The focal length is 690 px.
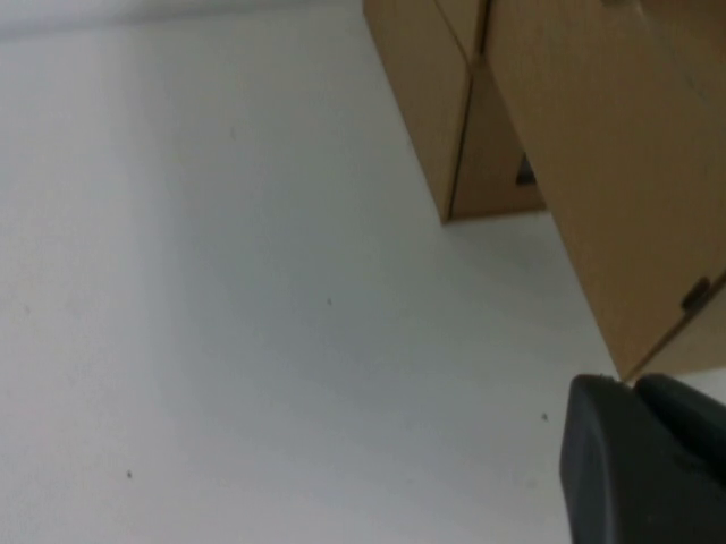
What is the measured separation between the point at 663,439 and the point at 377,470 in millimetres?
285

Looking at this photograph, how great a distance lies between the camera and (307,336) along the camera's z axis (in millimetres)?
422

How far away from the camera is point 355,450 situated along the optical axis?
14.72 inches

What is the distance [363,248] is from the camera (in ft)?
1.522

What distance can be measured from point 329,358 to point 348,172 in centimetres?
15.9

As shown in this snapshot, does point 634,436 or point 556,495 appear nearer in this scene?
point 634,436

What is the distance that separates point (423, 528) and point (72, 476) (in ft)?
0.619

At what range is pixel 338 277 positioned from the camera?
45.1 cm

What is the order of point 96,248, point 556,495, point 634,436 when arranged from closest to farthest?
1. point 634,436
2. point 556,495
3. point 96,248

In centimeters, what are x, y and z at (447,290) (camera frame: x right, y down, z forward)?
(5.3, 0.7, 43.8)

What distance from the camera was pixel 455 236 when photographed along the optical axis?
0.462 metres

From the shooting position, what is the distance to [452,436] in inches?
14.71

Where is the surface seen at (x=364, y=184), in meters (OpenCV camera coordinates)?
(0.000, -0.069, 0.500)

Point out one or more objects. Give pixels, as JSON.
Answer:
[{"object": "box", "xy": [589, 170]}]

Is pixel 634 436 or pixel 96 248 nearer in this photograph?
pixel 634 436

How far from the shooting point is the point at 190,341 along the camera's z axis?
42.5cm

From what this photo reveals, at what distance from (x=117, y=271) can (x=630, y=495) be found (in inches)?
17.07

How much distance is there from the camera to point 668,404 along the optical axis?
104mm
